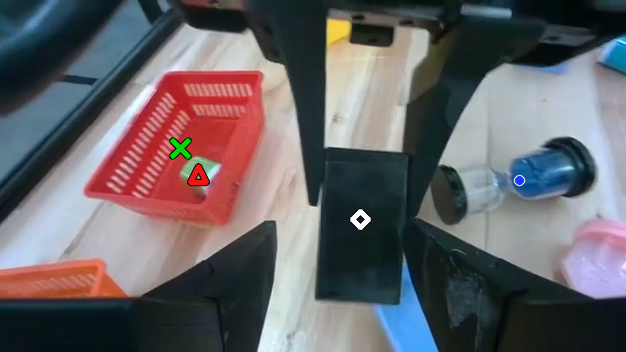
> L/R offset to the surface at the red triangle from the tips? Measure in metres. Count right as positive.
-0.112
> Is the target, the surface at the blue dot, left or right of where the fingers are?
right
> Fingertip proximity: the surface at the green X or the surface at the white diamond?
surface at the white diamond
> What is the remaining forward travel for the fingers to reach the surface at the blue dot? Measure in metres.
0.124
